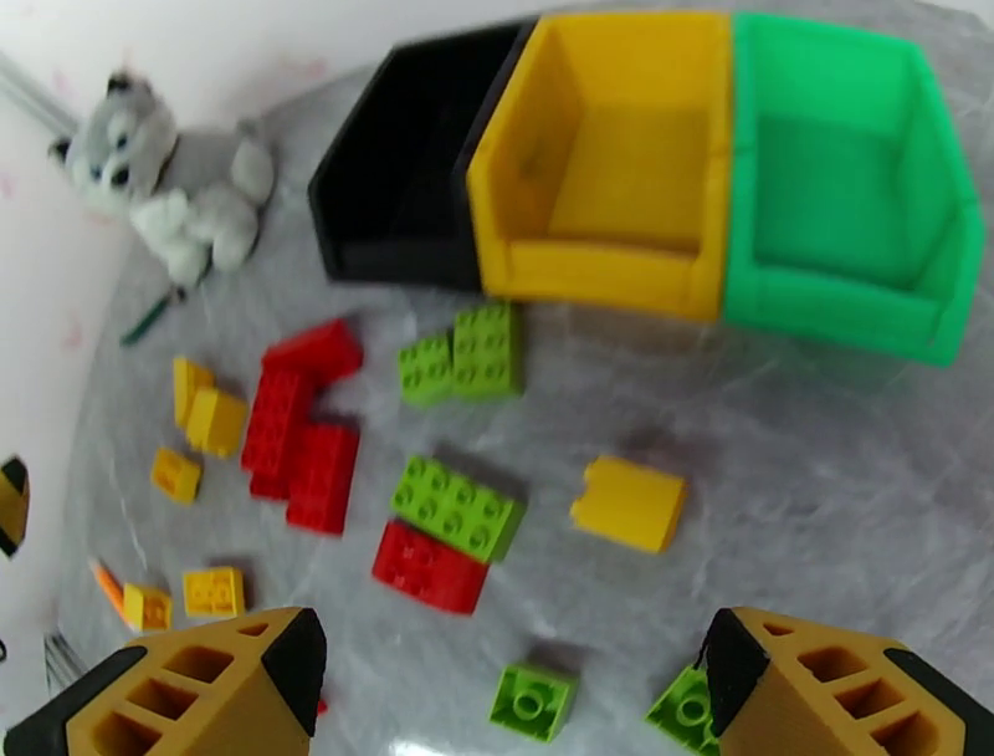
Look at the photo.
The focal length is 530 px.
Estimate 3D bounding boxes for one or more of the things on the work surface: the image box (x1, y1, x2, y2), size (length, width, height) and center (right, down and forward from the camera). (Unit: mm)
red toy brick: [372, 520, 488, 615], [55, 33, 24], [-34, 96, 252] mm
green toy brick: [398, 334, 452, 407], [32, 31, 22], [-36, -2, 291] mm
red toy brick: [286, 424, 359, 536], [62, 34, 21], [-102, 60, 298] mm
yellow plastic bin: [467, 12, 731, 321], [186, 120, 79], [68, -124, 258] mm
red toy brick: [262, 320, 363, 387], [61, 29, 36], [-116, -10, 323] mm

